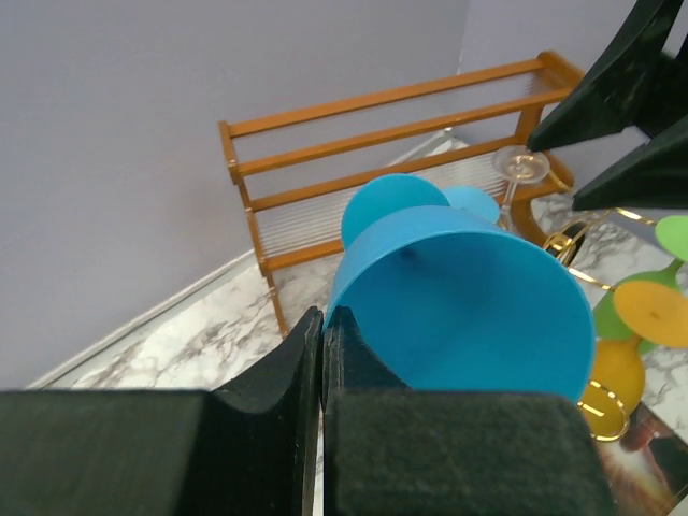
### Tell which is farther away: pixel (614, 338) or pixel (562, 452).
pixel (614, 338)

### Tell which is farther away: pixel (329, 67) or pixel (76, 81).
pixel (329, 67)

### Tell which is farther away: pixel (454, 388) or pixel (2, 377).
pixel (2, 377)

### How far away from the viewer does pixel (393, 39) sit?
75.4 centimetres

